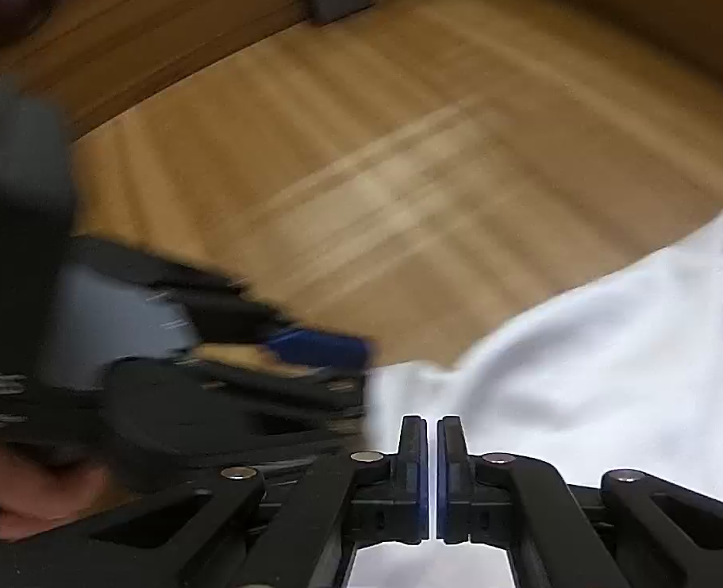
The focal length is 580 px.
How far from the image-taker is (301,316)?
31.3 cm

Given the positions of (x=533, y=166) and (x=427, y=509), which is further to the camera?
(x=533, y=166)

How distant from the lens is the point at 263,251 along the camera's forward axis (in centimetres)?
34.8

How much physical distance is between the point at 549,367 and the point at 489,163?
0.15m

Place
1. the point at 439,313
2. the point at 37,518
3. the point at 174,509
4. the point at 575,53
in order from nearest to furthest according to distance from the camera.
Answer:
the point at 174,509 → the point at 37,518 → the point at 439,313 → the point at 575,53

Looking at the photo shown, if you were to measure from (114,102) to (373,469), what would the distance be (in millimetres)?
501

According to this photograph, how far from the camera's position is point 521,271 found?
0.29m

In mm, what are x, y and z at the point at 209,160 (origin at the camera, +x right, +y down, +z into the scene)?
(-113, -97, 420)

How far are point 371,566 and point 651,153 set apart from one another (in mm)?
279

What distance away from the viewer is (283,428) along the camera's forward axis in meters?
0.19

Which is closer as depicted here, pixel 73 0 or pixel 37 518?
pixel 37 518

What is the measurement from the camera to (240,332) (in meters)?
0.24

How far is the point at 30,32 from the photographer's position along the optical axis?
39.5 centimetres

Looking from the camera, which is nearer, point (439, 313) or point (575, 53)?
point (439, 313)

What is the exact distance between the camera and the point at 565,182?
1.059 feet

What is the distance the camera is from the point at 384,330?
0.967 feet

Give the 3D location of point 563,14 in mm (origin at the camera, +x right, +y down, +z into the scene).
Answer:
(164, -236, 437)

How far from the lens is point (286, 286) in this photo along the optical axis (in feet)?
1.07

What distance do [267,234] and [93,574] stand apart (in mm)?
305

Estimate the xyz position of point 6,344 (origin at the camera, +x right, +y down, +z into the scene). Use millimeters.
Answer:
(-88, 12, 127)

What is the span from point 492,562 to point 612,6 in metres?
0.41

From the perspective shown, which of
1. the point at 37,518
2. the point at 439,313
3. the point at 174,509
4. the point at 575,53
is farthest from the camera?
the point at 575,53

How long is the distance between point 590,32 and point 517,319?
0.918ft
